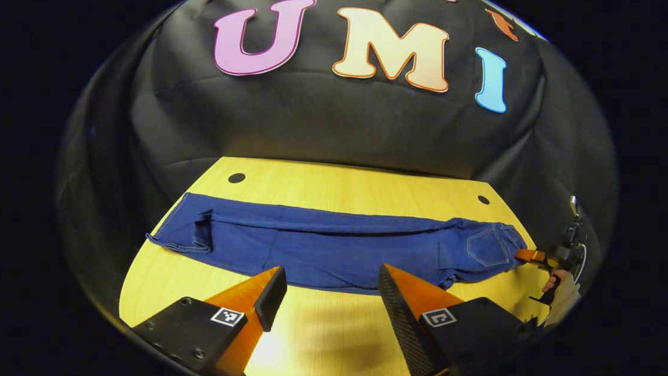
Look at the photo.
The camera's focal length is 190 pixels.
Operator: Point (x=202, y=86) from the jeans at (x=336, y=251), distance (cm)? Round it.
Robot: 64 centimetres.
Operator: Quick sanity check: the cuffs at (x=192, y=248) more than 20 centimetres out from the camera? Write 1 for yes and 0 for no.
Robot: 1
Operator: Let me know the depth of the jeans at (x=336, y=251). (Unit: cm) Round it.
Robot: 34 centimetres.
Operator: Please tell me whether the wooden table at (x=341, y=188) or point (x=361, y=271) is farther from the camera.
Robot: The wooden table at (x=341, y=188).
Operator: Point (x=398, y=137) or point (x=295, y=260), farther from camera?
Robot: Point (x=398, y=137).
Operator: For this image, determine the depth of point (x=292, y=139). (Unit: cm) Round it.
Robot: 53 centimetres.
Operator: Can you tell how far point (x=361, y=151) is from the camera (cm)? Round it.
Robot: 54 centimetres.
